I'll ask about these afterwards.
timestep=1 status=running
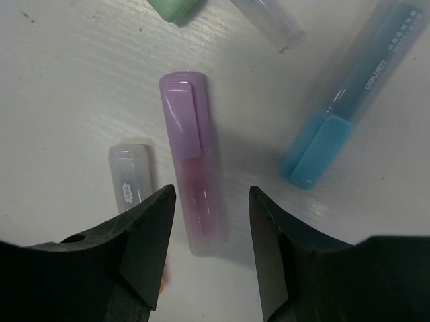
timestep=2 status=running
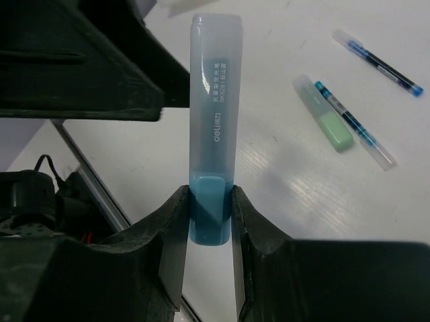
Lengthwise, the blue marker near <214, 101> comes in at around 10.8 cm.
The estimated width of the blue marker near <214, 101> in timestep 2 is 2.3 cm.
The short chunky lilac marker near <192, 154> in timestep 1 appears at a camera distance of 15.2 cm.
